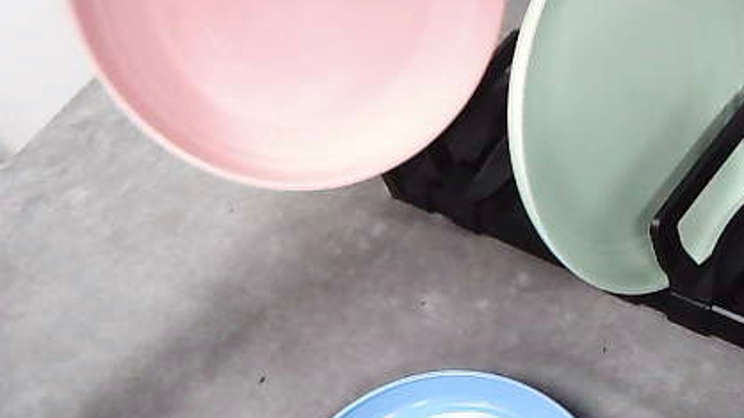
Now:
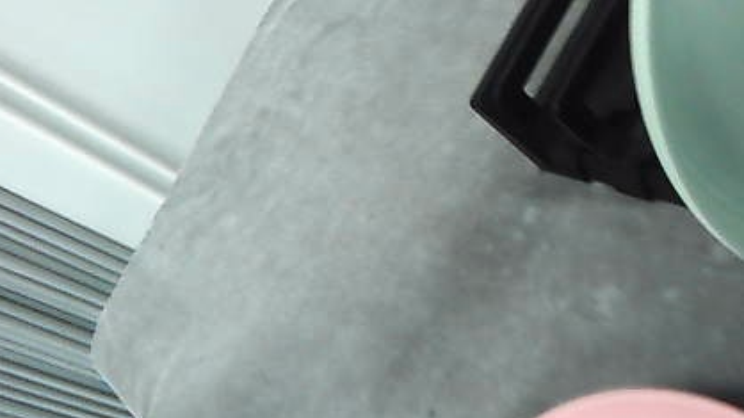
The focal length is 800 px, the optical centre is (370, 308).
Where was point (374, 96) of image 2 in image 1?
hidden
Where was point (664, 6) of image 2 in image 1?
[538, 51]
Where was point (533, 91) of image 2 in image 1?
hidden
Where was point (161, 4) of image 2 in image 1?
out of view
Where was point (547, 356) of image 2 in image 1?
[375, 341]
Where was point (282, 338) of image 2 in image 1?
[118, 304]
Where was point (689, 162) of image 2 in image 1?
[533, 168]
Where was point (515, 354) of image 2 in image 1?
[347, 337]
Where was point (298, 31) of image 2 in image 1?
hidden
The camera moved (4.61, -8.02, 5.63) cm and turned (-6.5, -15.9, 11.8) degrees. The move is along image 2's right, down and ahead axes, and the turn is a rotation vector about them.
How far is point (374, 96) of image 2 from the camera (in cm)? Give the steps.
Same point in image 1: hidden, so can't triangulate
Depth by eye ≈ 66.6 cm
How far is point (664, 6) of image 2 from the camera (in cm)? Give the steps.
Same point in image 1: (538, 51)
Lens distortion: small
Without the rotation = (538, 51) rotated by (6.5, 15.9, -11.8) degrees = (727, -143)
Parallax in y = -143 − 6 = -149 px
Pixels from centre = -143 − 308 = -451 px
Depth = (focal length × move down − pixels from centre × move ahead) / parallax = (800 × (-8.02) − (-451) × 5.63) / (-149) = (-6416 − (-2539.13)) / (-149) = -3876.87 / (-149) = 26.0 cm
